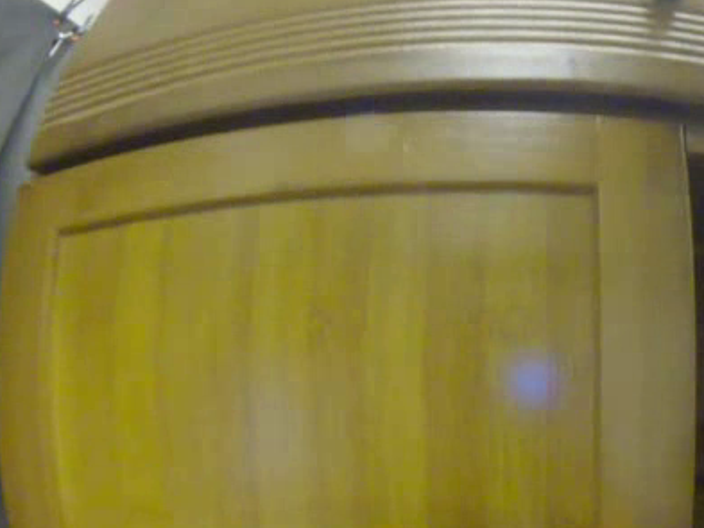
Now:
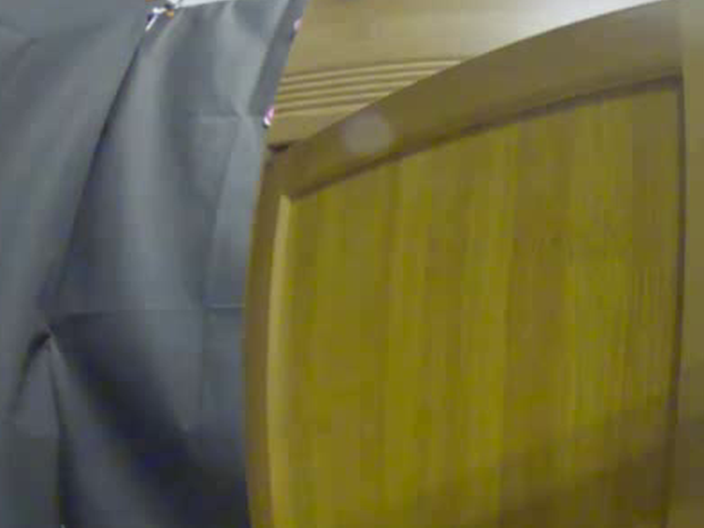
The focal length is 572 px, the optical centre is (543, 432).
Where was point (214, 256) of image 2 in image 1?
hidden
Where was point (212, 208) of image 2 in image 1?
hidden
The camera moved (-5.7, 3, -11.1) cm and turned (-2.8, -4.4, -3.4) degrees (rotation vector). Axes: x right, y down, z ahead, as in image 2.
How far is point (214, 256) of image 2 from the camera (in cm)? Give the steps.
Match in image 1: hidden, so can't triangulate
Estimated depth ≈ 74.8 cm
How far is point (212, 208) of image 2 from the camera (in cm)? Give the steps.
Match in image 1: hidden, so can't triangulate
Estimated depth ≈ 73.9 cm
